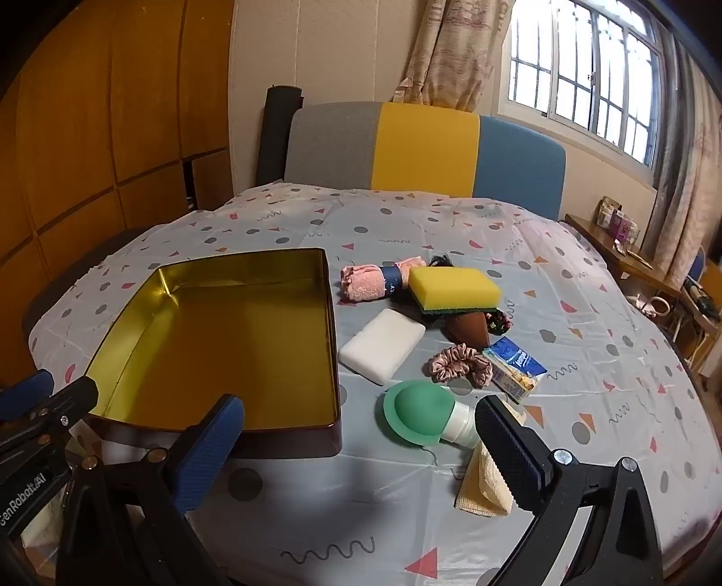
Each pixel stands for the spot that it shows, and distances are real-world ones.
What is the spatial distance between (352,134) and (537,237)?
75.9cm

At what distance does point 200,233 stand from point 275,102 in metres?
0.847

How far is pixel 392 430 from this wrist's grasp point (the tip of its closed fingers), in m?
0.124

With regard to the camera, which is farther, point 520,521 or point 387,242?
point 387,242

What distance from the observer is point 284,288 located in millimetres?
391

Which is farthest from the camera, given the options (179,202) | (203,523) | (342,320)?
(179,202)

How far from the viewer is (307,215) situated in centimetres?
62.6

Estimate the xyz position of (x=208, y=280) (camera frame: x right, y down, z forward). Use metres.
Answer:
(-0.232, -0.054, 0.383)

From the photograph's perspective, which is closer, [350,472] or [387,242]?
[350,472]

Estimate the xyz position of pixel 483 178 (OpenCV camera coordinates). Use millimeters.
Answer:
(448, -493, 846)

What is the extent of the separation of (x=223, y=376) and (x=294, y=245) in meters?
0.315

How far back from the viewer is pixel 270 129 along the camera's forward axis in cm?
100.7

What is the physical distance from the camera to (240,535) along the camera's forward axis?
0.475 ft

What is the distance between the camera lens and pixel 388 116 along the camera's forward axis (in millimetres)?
839

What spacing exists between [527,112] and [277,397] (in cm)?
149.7

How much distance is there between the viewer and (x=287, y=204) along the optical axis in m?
0.671

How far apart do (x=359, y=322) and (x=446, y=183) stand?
801 millimetres

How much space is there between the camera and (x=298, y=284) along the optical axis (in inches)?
15.68

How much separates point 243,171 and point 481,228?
1344mm

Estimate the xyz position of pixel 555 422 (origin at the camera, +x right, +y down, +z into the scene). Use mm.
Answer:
(218, 119, 235)

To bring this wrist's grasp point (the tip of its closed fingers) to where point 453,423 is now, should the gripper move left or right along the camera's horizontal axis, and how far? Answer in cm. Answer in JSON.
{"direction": "right", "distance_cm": 7.6}

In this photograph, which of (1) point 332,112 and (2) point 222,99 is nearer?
(1) point 332,112

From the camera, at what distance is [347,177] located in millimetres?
972

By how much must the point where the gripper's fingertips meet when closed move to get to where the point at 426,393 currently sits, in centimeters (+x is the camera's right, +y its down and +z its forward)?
(5.7, 3.1, 10.0)

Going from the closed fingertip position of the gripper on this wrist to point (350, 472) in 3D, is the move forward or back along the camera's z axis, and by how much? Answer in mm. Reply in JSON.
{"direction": "forward", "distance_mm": 68}

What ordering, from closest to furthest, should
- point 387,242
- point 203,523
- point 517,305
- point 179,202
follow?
1. point 203,523
2. point 517,305
3. point 387,242
4. point 179,202

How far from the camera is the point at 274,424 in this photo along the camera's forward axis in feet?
0.741
